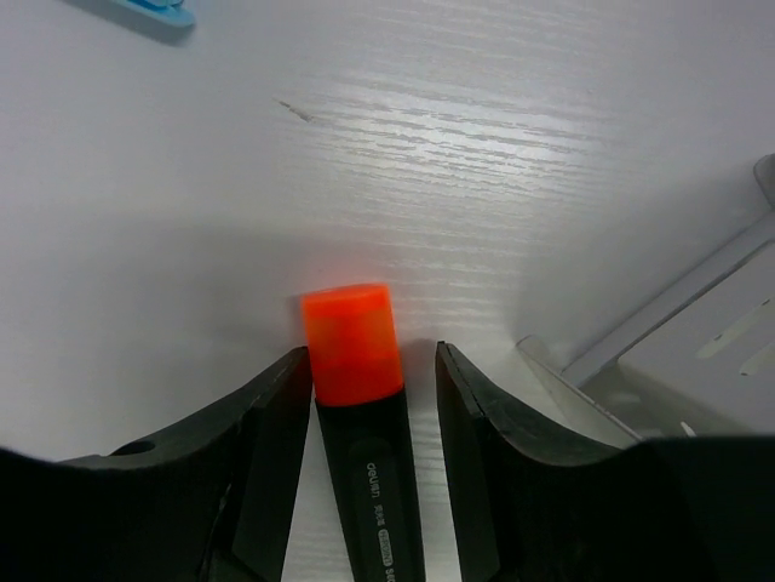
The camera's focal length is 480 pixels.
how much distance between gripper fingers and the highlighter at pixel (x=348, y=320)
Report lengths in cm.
2.2 centimeters
